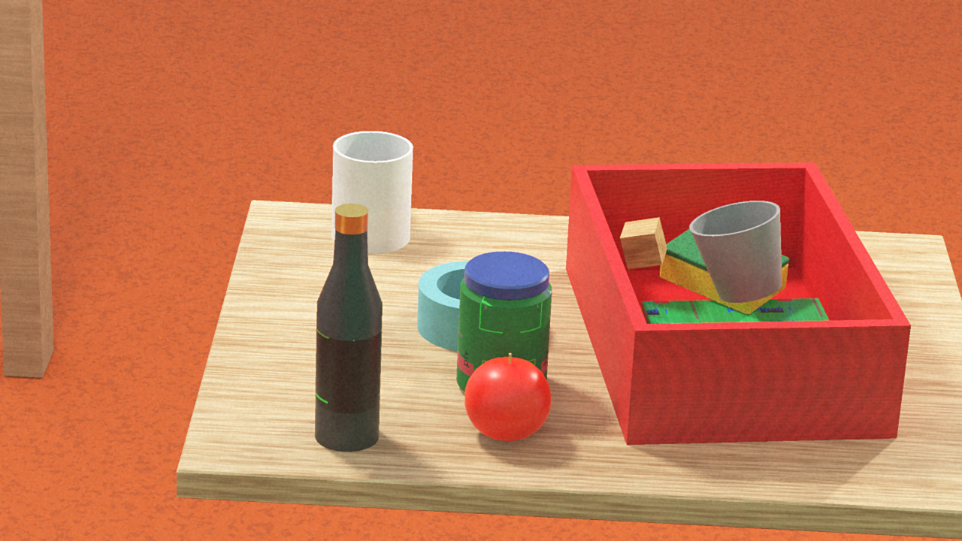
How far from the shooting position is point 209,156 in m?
4.817

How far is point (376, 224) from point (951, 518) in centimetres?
73.4

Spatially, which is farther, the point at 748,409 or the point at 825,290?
the point at 825,290

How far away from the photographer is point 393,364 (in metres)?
2.571

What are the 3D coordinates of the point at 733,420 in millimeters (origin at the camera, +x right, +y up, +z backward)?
(237, -140, -2446)

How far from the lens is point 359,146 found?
9.278 ft

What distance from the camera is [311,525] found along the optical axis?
3661 millimetres

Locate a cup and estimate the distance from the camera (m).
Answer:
(741, 249), 2.501 m

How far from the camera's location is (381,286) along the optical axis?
2.726 meters

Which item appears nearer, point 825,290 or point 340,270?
point 340,270

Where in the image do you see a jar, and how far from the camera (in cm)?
(503,312), 245.5 cm

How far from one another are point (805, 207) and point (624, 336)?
393 mm

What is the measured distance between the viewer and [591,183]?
105.89 inches

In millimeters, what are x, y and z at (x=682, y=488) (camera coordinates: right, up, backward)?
(183, -198, -2375)

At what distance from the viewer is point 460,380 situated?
2516 millimetres

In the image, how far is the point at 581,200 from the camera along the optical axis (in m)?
2.676

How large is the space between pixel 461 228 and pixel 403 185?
0.112m

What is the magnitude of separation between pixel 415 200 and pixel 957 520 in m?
2.403
